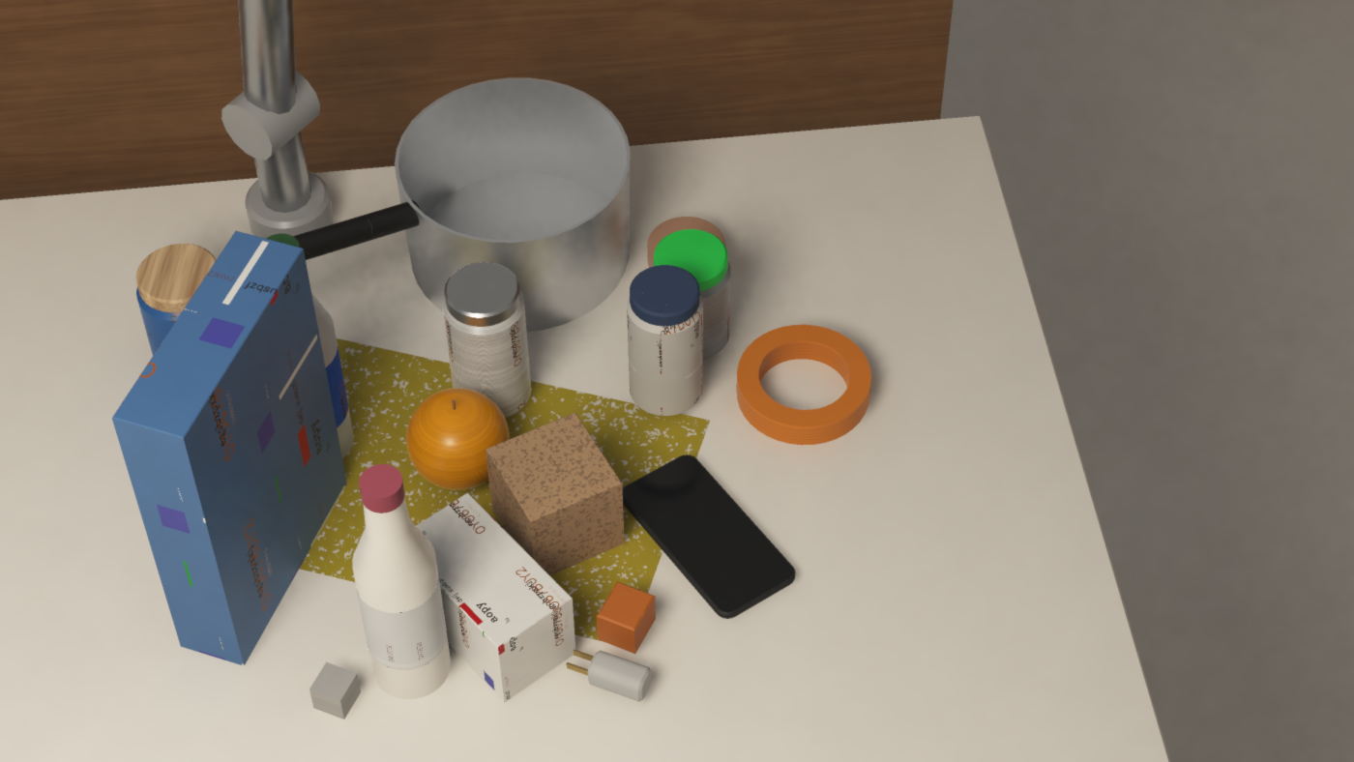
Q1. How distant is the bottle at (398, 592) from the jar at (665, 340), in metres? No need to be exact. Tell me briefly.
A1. 0.3 metres or so.

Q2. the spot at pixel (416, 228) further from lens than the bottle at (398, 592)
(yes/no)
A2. Yes

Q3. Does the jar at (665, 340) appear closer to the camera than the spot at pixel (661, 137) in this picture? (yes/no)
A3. Yes

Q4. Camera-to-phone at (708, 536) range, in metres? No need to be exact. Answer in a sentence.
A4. That's 1.9 metres.

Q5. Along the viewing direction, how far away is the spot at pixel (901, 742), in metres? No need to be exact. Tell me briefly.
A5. 1.7 metres, roughly.

